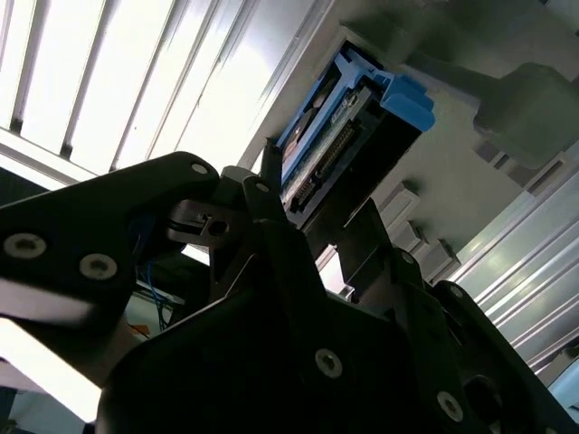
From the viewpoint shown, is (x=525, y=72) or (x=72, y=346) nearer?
(x=72, y=346)

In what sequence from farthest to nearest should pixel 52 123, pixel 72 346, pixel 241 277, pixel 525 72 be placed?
pixel 52 123
pixel 525 72
pixel 241 277
pixel 72 346

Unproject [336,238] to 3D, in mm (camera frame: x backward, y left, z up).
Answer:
(-141, -19, -9)

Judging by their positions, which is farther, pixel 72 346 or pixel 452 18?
pixel 452 18

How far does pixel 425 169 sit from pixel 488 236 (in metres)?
0.097

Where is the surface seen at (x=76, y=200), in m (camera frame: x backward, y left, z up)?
(-0.077, 0.046, 0.003)

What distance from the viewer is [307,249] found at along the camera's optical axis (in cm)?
9.2

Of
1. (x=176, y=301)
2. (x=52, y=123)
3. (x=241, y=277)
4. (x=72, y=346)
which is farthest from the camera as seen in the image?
(x=176, y=301)

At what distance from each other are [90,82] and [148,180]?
21.9cm

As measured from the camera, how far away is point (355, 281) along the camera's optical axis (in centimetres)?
12.7

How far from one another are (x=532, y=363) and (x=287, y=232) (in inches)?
17.45

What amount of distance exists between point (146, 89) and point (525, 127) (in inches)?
9.50

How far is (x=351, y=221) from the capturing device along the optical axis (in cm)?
14.0

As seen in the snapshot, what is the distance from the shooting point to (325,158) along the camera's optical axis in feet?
0.419

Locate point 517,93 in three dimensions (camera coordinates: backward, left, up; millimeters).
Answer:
(-122, -79, 42)

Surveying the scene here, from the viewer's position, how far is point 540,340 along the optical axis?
38.3 centimetres

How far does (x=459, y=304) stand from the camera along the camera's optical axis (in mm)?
115

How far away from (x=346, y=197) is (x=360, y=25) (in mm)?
157

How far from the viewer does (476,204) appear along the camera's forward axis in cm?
29.3

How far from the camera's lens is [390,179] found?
0.931 feet

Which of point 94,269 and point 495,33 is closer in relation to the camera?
point 94,269

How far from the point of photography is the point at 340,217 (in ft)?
0.445
